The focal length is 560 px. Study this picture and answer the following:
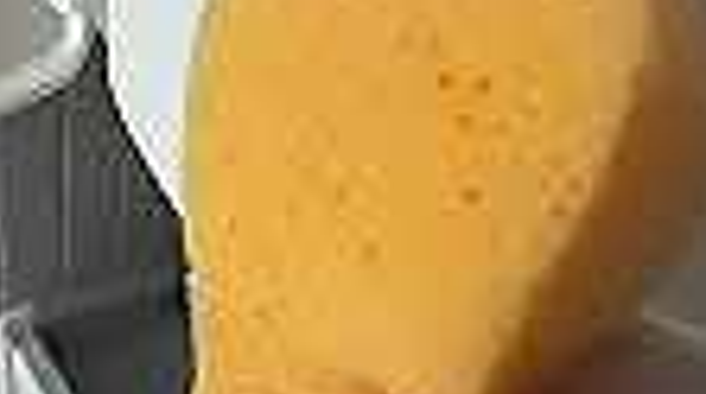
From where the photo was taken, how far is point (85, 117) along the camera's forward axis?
66.9cm

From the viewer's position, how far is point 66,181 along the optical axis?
70.7 centimetres

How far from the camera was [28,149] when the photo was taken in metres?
0.64

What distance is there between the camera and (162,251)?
91.1cm

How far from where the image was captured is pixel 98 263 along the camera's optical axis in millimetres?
831

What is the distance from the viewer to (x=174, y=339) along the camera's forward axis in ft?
3.19

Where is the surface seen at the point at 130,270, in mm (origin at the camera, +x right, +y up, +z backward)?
(-354, -116, -888)

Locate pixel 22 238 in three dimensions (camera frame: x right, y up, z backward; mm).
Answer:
(-427, -53, -714)

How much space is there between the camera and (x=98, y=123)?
2.254ft

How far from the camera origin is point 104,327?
34.39 inches

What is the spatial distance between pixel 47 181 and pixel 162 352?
0.39 meters

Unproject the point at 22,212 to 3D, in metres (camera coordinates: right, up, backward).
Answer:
(-0.414, -0.020, -0.691)

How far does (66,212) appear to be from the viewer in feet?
2.42
